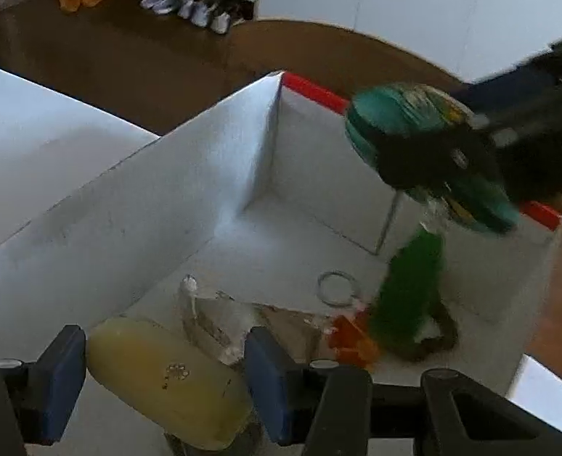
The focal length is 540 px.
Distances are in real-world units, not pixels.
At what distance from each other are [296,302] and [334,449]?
0.284 metres

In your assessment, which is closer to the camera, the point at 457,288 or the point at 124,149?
the point at 457,288

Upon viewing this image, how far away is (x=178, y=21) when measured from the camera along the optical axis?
227.3 centimetres

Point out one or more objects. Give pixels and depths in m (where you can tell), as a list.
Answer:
- white box [99,219]: 0.271 m
- key ring [335,288]

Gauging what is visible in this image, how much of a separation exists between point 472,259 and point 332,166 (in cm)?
11.4

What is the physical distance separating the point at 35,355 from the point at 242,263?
0.155 m

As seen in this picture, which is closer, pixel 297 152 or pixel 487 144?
pixel 487 144

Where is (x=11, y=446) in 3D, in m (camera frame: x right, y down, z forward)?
(-0.038, 0.033, 0.068)

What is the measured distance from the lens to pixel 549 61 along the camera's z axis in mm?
203

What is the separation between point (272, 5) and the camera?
6.558ft

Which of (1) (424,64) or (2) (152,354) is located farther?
(1) (424,64)

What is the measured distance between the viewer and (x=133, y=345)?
142mm

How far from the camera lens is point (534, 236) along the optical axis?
30.1cm

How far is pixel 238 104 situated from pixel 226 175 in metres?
0.052

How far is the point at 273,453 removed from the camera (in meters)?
0.280

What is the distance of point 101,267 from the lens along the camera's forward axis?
0.292 meters

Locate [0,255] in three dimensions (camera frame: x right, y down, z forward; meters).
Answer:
(-0.125, 0.013, 0.221)

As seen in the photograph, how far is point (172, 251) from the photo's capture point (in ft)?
1.145
